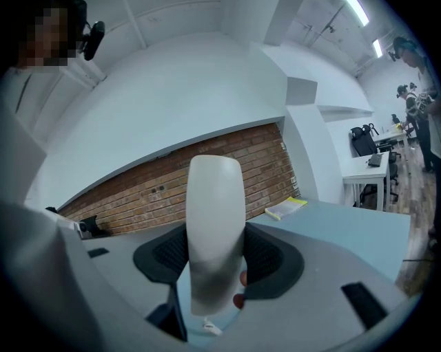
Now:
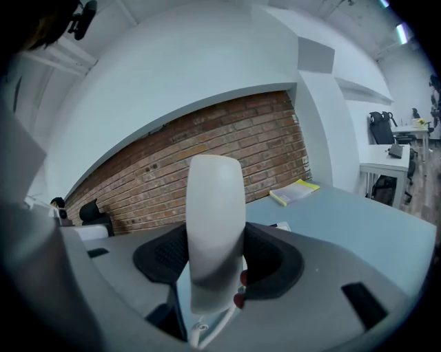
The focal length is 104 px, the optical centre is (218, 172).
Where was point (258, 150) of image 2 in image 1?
[253, 175]
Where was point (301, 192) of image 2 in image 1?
[292, 208]
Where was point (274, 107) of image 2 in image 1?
[266, 137]
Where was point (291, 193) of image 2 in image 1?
[283, 209]
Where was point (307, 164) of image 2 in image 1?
[295, 183]
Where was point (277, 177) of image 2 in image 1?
[270, 196]
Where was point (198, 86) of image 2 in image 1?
[204, 121]
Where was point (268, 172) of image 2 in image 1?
[262, 193]
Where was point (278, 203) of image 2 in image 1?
[273, 218]
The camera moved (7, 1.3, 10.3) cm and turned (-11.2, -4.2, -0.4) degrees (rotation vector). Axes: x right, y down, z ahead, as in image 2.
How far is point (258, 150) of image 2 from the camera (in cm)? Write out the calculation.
In image 1: (253, 175)
Lens distortion: small
Without the rotation = (253, 175) rotated by (11.2, 4.2, 0.4) degrees = (262, 155)
Disparity in y = 155 − 150 = 5 px, too small to triangulate
Depth ≈ 63.8 cm
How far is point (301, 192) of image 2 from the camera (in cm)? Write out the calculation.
In image 1: (292, 208)
Lens distortion: too large to triangulate
Depth ≈ 50.1 cm
